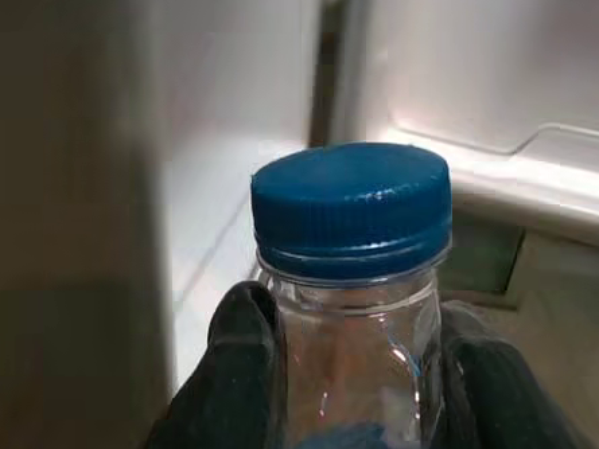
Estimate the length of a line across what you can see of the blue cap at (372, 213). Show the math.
Actual size ≈ 2.9 cm
Opposite edges: (252, 213), (451, 213)
Size in pixels = 451 - 252 = 199 px
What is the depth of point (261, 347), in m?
0.078
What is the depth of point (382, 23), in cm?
41.9
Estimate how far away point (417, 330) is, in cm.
8.1
